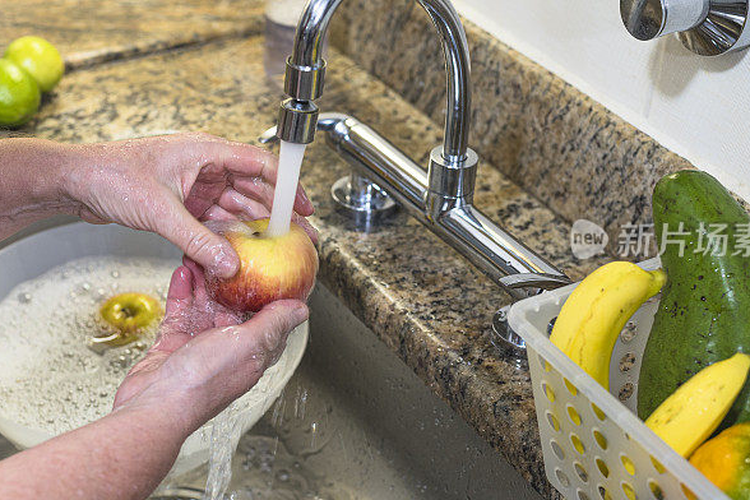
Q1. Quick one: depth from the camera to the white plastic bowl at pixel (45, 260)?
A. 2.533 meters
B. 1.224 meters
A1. B

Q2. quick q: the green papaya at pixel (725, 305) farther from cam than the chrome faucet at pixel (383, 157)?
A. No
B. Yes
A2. A

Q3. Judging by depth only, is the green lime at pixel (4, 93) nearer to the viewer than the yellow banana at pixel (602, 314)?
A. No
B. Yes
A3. A

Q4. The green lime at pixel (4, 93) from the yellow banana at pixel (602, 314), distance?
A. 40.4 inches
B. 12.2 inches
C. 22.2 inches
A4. C

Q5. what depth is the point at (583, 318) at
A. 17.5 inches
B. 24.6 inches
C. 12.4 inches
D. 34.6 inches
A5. D

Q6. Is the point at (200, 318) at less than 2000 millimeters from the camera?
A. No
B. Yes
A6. B

